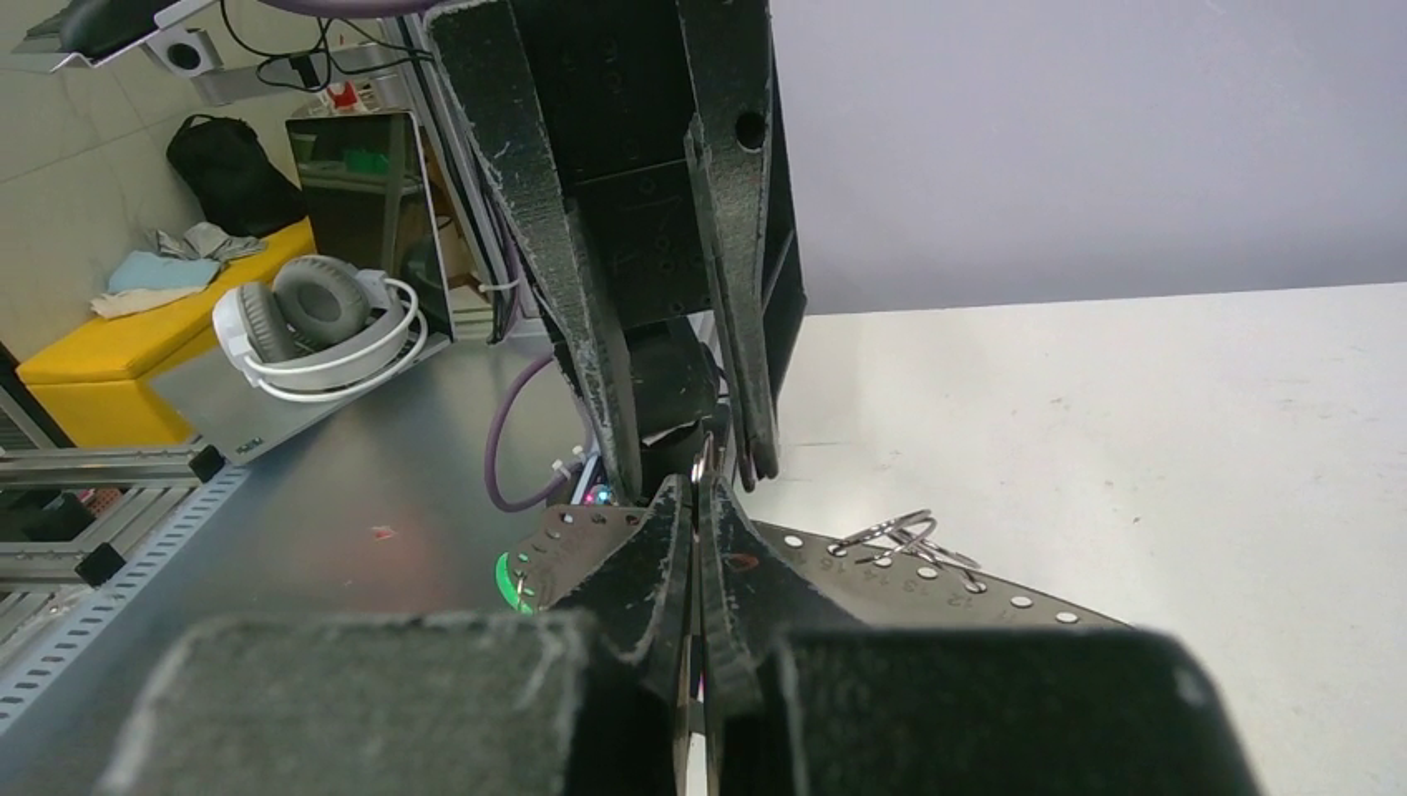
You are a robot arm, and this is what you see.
- What's the headset's width in millimeters?
= 195
